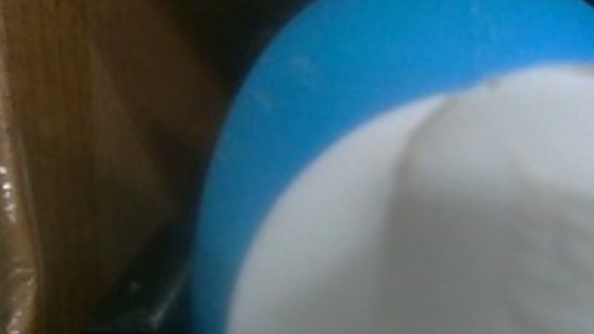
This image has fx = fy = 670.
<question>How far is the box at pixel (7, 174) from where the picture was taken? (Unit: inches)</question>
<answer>~3.0 inches</answer>
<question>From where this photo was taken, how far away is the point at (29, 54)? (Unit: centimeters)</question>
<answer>~8.2 centimeters</answer>
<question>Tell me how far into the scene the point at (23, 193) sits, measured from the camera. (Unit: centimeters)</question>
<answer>~7.8 centimeters</answer>
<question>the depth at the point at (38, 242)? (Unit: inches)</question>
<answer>~3.1 inches</answer>
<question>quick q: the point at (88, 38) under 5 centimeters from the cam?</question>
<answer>nope</answer>
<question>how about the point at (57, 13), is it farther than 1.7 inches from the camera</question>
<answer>yep</answer>
